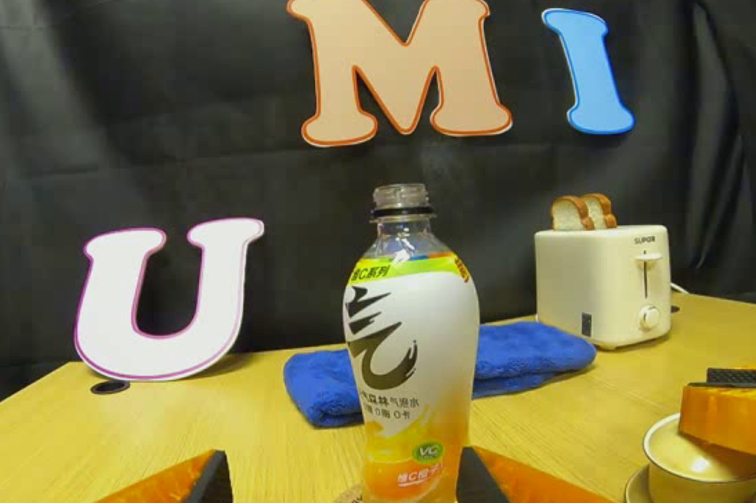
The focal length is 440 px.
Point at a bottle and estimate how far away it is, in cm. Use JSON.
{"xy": [412, 317], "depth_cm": 17.0}
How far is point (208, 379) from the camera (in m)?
0.530
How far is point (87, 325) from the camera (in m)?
0.549
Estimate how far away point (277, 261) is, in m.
0.678
